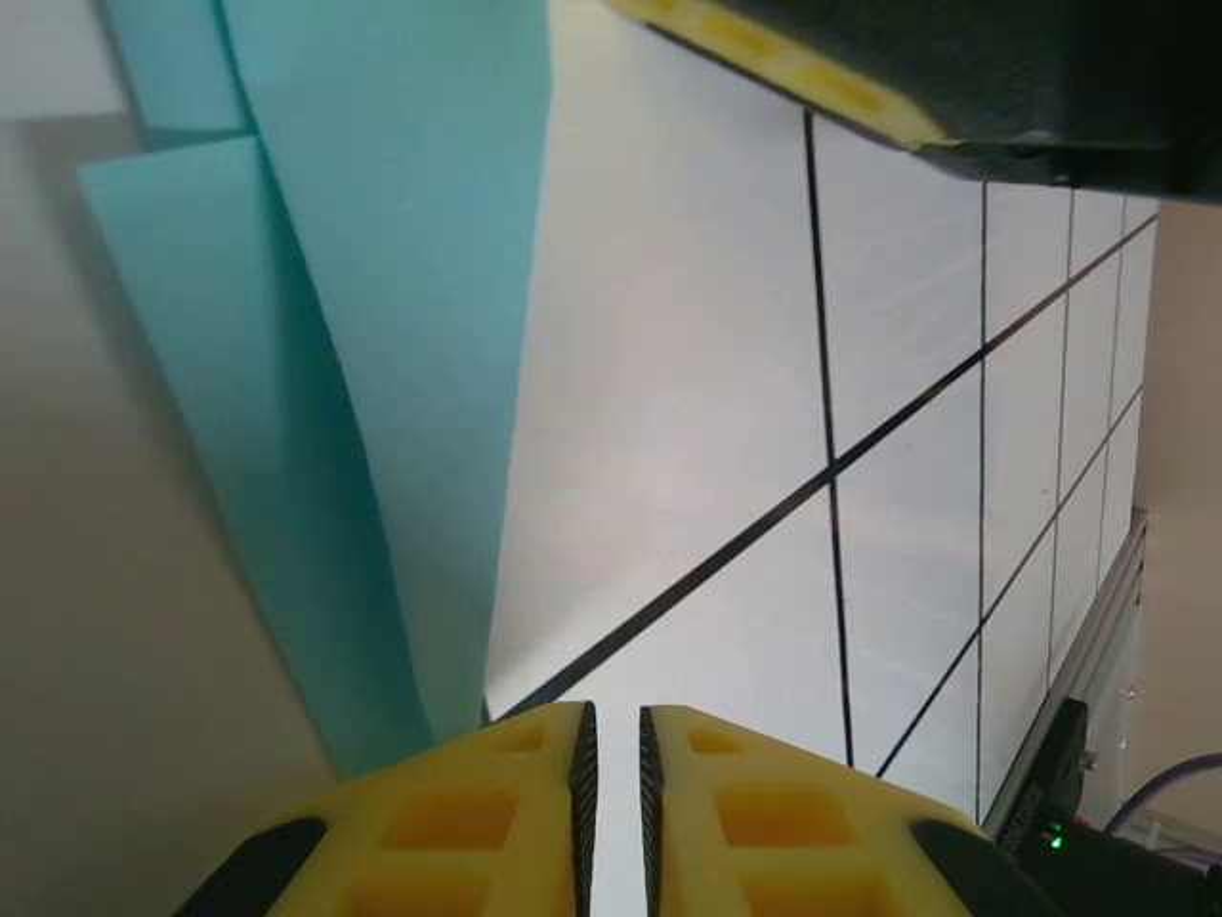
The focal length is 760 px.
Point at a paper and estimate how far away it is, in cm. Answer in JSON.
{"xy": [193, 220], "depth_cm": 6.9}
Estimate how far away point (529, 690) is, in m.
0.108
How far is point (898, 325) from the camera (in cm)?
18.4
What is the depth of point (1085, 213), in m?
0.305
